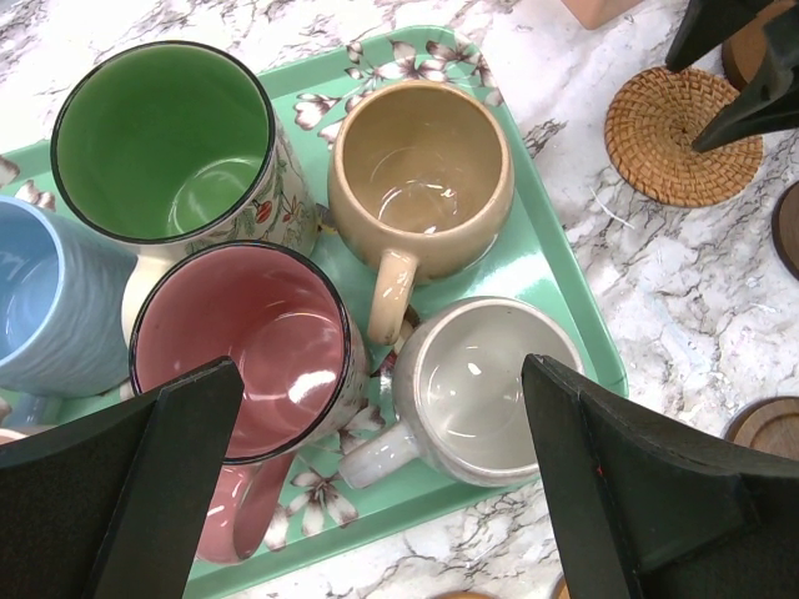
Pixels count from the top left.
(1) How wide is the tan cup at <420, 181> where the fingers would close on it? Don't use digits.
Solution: four inches
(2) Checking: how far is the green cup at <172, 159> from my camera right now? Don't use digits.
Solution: eleven inches
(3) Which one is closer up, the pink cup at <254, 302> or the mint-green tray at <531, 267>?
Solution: the pink cup
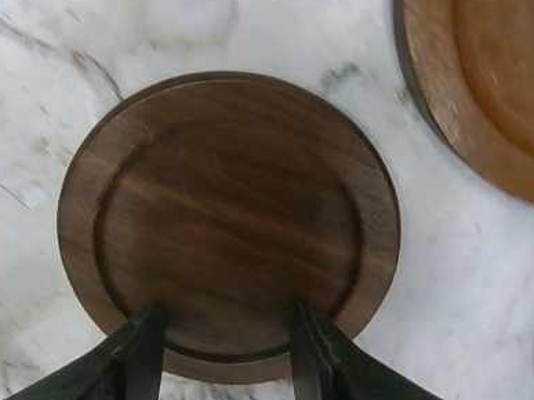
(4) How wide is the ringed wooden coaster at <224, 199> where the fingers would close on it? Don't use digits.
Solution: three inches
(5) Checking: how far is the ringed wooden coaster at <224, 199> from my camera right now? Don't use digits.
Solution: six inches
